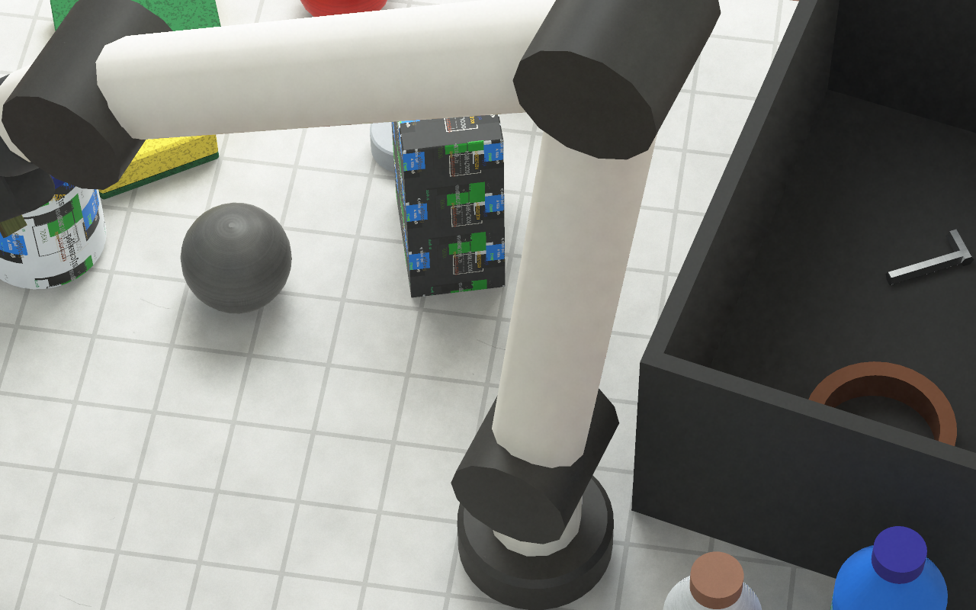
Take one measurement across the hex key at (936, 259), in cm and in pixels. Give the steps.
Actual size ≈ 5.6 cm
Endpoints: (895, 283), (965, 244)
Size in the image = sqrt((965 - 895)^2 + (283 - 244)^2) = 80 px
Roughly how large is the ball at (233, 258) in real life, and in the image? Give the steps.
Actual size ≈ 7.2 cm
Endpoints: (180, 258), (291, 258)
Size in the image = 291 - 180 = 111 px
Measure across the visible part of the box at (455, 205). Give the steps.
Actual size ≈ 7.0 cm
Endpoints: (398, 210), (503, 202)
Size in the image = sqrt((503 - 398)^2 + (210 - 202)^2) = 105 px
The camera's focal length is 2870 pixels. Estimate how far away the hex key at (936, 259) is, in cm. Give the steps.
Depth = focal length * actual size / size in the image = 2870 * 5.6 / 80 = 200.9 cm
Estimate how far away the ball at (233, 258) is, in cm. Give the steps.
Depth = focal length * actual size / size in the image = 2870 * 7.2 / 111 = 186.2 cm
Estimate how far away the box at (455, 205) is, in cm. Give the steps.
Depth = focal length * actual size / size in the image = 2870 * 7.0 / 105 = 191.3 cm
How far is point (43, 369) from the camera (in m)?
1.887
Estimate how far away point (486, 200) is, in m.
1.838
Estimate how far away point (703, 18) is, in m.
1.372
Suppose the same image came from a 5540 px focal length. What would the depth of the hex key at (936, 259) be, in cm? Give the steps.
Depth = focal length * actual size / size in the image = 5540 * 5.6 / 80 = 387.8 cm
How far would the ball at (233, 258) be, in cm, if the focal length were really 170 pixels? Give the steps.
Depth = focal length * actual size / size in the image = 170 * 7.2 / 111 = 11.0 cm
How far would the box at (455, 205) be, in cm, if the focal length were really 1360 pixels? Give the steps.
Depth = focal length * actual size / size in the image = 1360 * 7.0 / 105 = 90.7 cm
